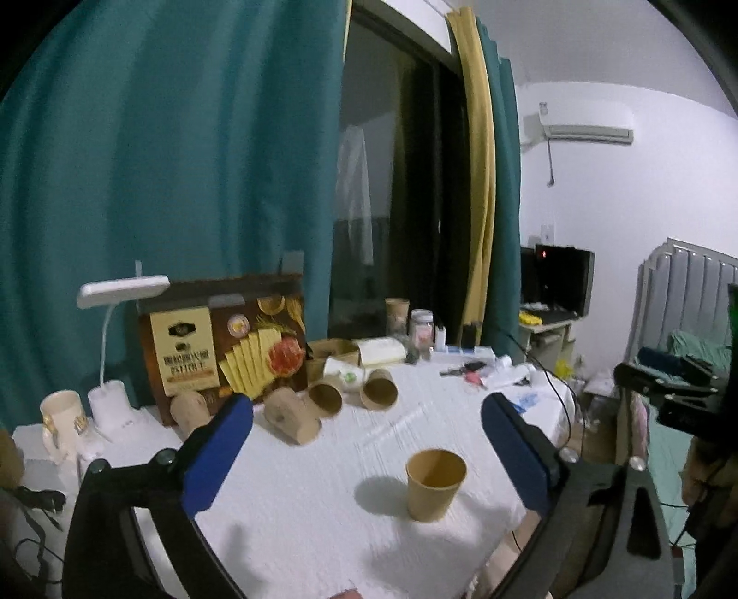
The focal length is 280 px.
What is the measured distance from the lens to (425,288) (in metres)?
1.391

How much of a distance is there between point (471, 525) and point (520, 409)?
32.9cm

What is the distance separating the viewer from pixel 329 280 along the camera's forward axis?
71.3 cm

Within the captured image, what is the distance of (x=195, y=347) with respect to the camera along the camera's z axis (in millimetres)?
437

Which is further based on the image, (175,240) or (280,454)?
(175,240)

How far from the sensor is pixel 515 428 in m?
0.079

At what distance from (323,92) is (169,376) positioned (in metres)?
0.687

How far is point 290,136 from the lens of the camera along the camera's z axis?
54.2 cm

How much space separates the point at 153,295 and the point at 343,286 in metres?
1.282

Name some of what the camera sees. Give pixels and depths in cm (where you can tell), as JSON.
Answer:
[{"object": "teal curtain", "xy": [184, 161], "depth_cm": 42.2}, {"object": "round table", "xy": [300, 529], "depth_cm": 26.2}, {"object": "cup", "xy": [435, 483]}, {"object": "dark window", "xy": [392, 184]}, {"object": "brown cracker box", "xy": [221, 349], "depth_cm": 47.1}, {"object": "white wall", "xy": [622, 207]}]

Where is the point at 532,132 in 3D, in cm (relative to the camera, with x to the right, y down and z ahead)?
(142.1, -155.7, 173.8)

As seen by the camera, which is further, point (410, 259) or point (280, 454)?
point (410, 259)

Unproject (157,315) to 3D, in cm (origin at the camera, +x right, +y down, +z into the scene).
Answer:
(-35.0, 0.3, 38.3)

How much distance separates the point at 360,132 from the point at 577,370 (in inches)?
92.09

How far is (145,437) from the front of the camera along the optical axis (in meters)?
0.360

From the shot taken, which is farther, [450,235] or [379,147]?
[379,147]

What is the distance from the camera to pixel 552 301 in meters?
1.701

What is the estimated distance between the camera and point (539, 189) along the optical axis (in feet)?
6.002
